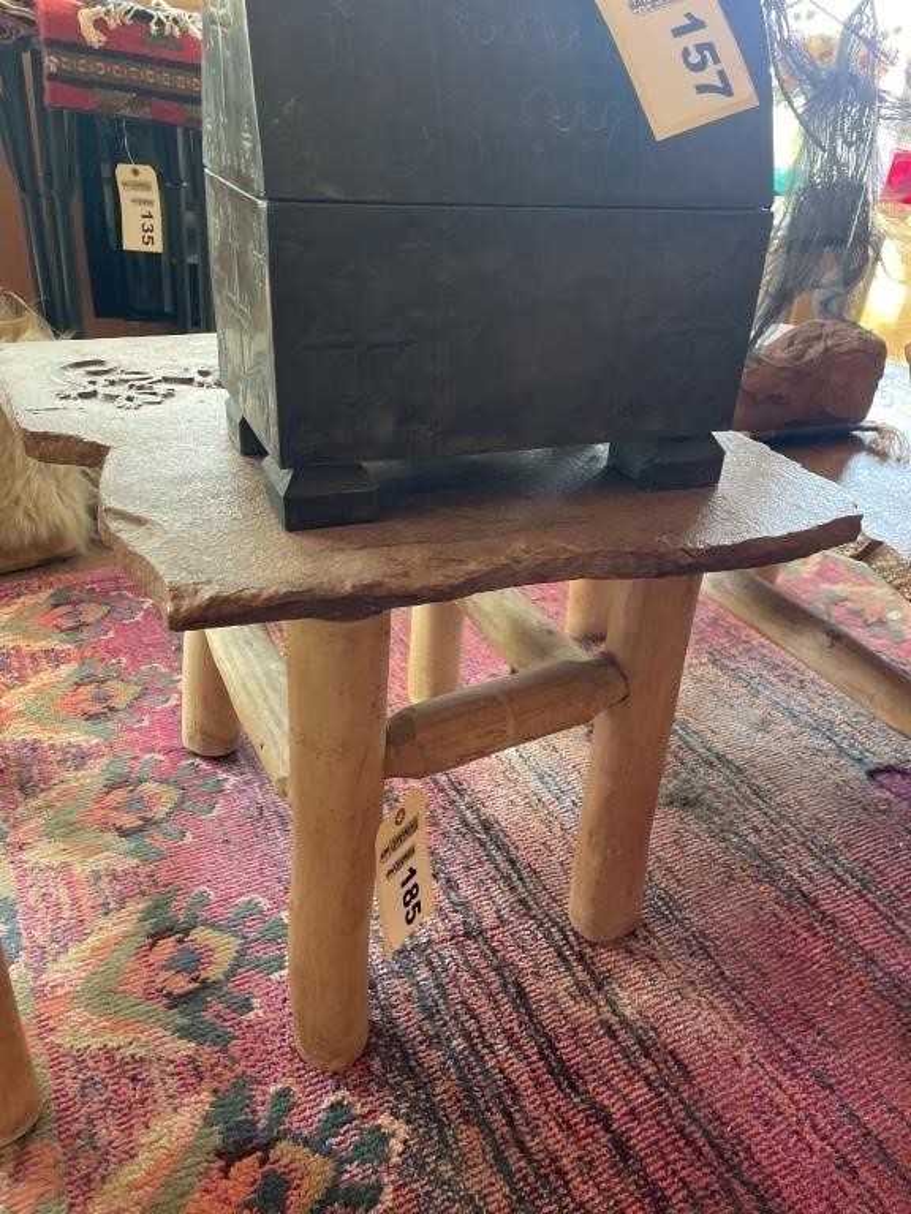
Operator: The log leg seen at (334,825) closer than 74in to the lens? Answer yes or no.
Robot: Yes.
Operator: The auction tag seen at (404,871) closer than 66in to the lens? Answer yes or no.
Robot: Yes.
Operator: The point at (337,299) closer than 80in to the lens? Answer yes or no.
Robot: Yes.
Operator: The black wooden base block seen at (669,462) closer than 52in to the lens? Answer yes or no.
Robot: Yes.
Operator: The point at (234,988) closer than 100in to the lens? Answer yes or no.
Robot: Yes.
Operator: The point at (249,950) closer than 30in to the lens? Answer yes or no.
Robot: No.
